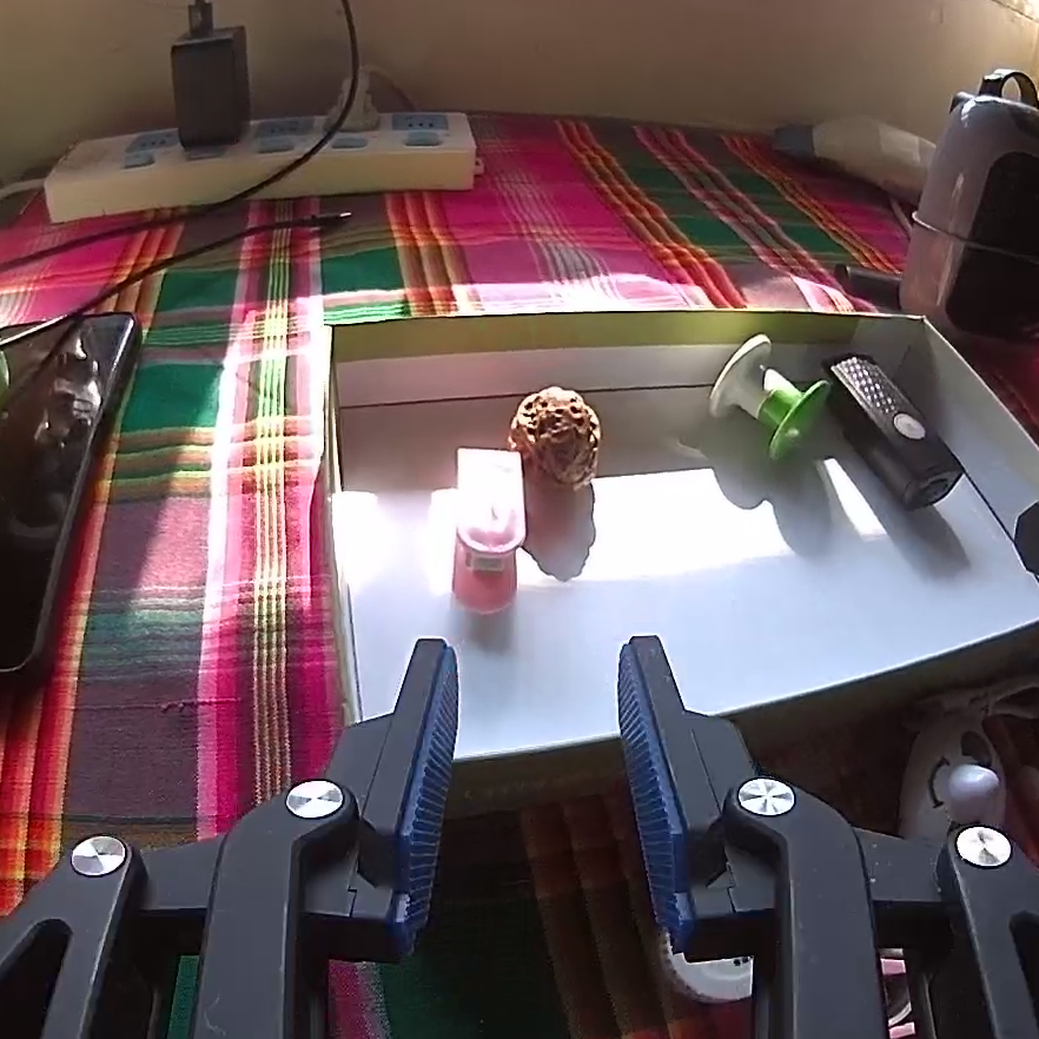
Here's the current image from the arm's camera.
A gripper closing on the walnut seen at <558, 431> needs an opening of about 2.8 cm.
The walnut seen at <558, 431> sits 20.9 cm from the camera.
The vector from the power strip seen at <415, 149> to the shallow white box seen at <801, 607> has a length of 30.9 cm.
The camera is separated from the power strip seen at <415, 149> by 36.7 cm.
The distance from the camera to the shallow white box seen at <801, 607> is 20.5 cm.
